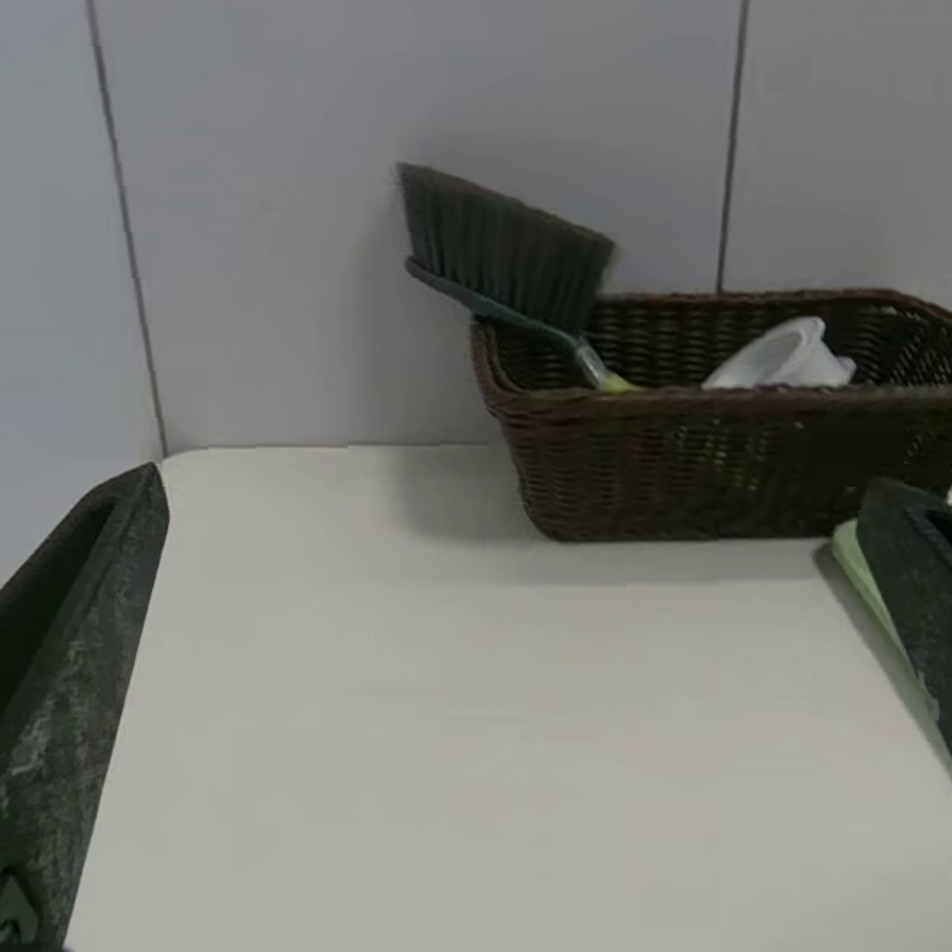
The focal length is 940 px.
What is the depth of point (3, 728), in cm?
7.8
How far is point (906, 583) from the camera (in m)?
0.11
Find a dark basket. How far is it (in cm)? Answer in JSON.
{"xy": [675, 461], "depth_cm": 49.8}
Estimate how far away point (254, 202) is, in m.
0.63
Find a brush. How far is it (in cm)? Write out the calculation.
Position in the image: (502, 255)
Edges: (494, 317), (556, 216)
Apparent span = √((556 - 494)² + (317 - 216)²) = 119 px
Actual span ≈ 6.9 cm
Depth = focal length × actual span / apparent span = 940 × 6.9 / 119 = 54.5 cm
